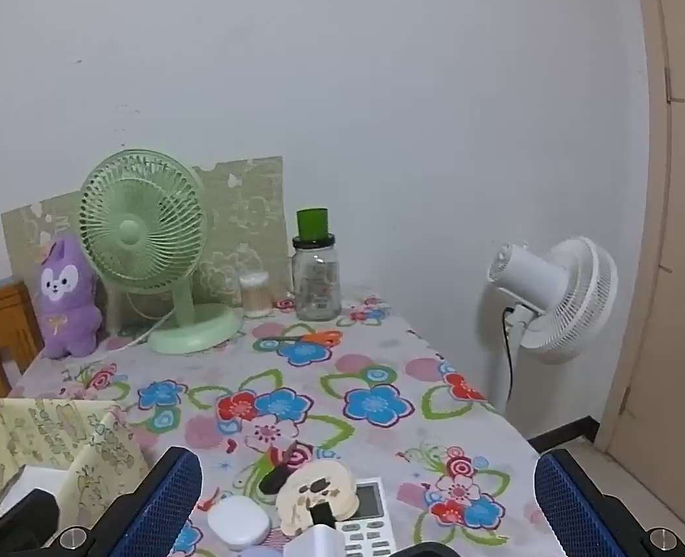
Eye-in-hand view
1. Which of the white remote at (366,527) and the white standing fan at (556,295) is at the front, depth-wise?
The white remote
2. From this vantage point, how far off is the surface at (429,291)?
89.8cm
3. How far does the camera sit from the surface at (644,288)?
99.2cm
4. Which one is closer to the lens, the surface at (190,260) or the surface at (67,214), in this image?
The surface at (190,260)
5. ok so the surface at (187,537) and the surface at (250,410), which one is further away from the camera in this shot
The surface at (250,410)
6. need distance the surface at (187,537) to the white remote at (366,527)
15.5cm
